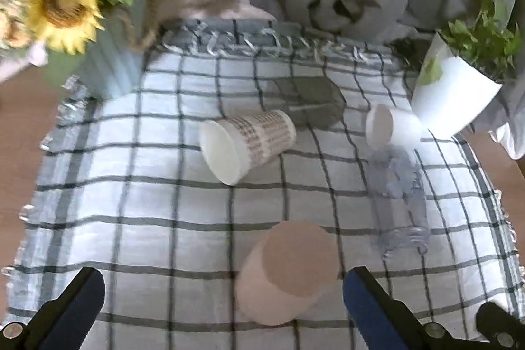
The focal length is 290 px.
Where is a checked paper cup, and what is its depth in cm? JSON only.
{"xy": [248, 145], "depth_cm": 29.3}
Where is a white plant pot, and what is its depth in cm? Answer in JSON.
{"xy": [453, 97], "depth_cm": 33.0}
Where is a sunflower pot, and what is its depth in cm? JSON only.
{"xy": [104, 64], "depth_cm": 34.0}
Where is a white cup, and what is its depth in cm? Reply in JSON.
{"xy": [391, 126], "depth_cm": 32.3}
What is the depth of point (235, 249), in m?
0.29
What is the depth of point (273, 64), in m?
0.46
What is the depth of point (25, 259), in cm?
27.2
